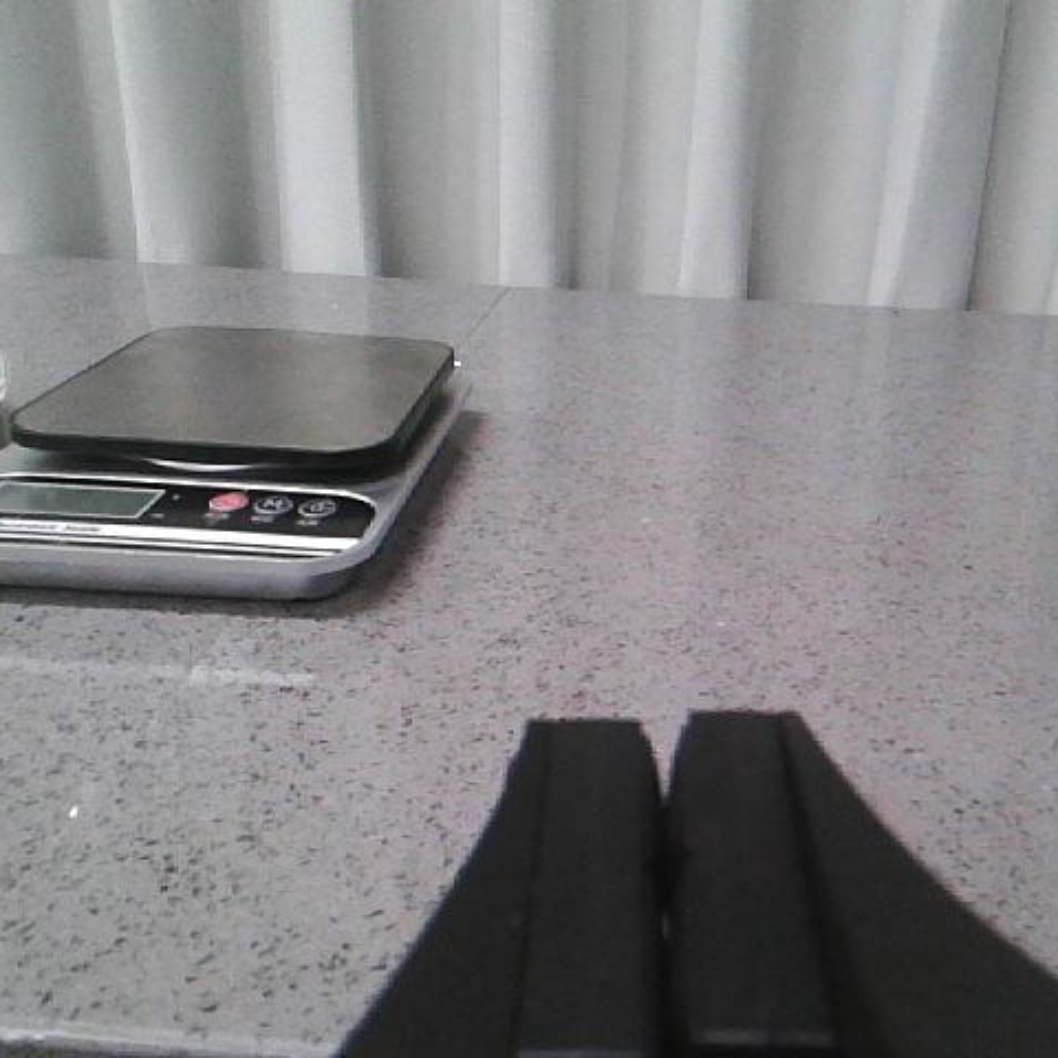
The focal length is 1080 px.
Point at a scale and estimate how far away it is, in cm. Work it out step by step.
Position in the image: (206, 450)
Opposite edges: (0, 450), (421, 472)
Span in the image = √((421 - 0)² + (472 - 450)²) = 422 px
Physical span ≈ 14.9 cm
Distance = focal length × physical span / span in the image = 1080 × 14.9 / 422 = 38.1 cm
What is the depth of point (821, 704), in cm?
30.6
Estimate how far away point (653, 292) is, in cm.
79.1
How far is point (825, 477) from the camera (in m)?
0.466
